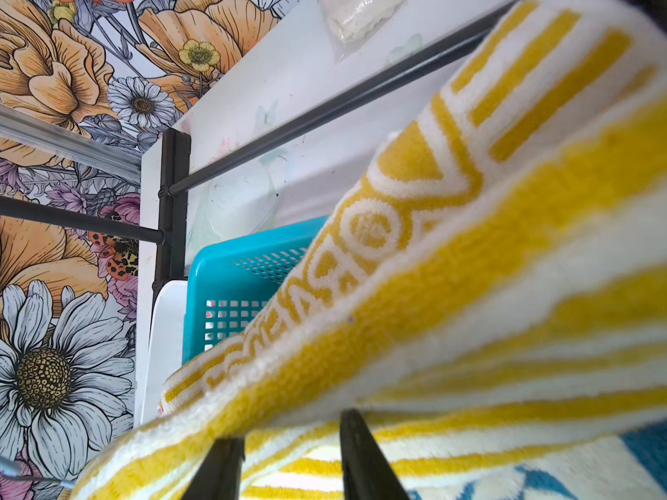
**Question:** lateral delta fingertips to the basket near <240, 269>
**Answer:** Left: 2.2in.

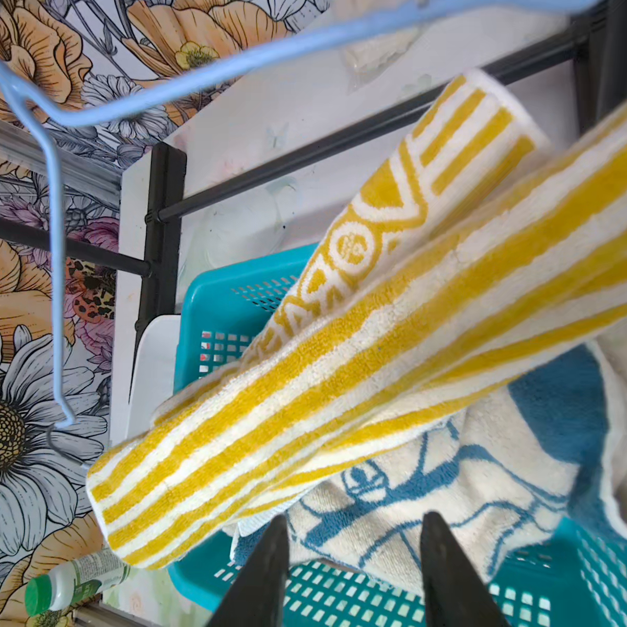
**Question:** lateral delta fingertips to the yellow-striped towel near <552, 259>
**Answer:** Right: 3.0in.

